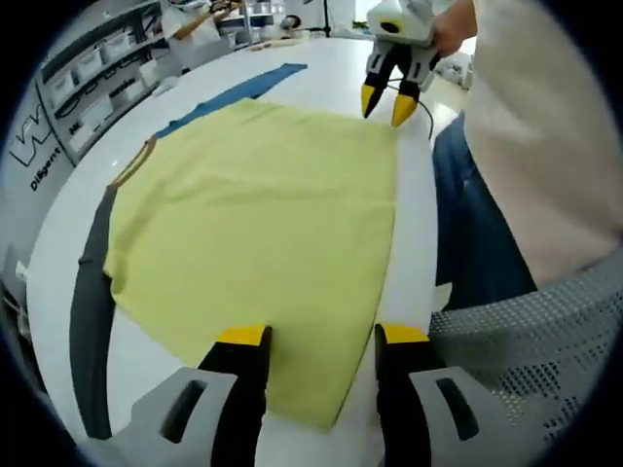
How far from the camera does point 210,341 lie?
11.5 centimetres

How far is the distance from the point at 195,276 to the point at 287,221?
0.288 ft

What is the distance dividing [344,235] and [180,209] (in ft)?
0.527

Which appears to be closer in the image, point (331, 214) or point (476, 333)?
point (476, 333)

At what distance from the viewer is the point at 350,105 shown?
0.902 feet

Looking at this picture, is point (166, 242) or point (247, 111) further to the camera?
point (247, 111)

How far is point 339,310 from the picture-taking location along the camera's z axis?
0.127 metres

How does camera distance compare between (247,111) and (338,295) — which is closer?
(338,295)

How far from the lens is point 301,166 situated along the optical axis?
0.198 meters

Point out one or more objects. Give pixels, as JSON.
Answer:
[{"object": "white table", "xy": [68, 224]}, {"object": "dark grey strip", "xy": [90, 332]}]

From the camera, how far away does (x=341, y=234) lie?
157 mm

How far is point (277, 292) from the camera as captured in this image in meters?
0.135

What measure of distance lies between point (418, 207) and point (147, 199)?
29.6 cm

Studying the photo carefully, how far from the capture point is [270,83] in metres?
0.362

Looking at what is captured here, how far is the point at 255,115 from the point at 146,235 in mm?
225

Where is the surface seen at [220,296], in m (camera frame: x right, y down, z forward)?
(-0.068, 0.045, 0.133)

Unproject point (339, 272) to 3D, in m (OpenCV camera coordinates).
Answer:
(0.017, 0.028, 0.141)

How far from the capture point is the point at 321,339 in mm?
118
